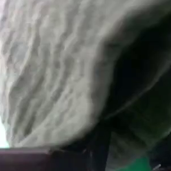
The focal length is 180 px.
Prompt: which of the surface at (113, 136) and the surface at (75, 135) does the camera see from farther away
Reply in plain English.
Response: The surface at (113, 136), it's more distant.

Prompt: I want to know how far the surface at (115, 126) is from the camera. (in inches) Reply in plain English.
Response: Depth: 3.4in.

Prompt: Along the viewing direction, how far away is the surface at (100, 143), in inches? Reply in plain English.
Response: I'd say 2.9in.

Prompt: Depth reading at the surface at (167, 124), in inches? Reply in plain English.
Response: Its depth is about 2.9in.

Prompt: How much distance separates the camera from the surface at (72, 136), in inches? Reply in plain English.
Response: Its depth is about 2.6in.

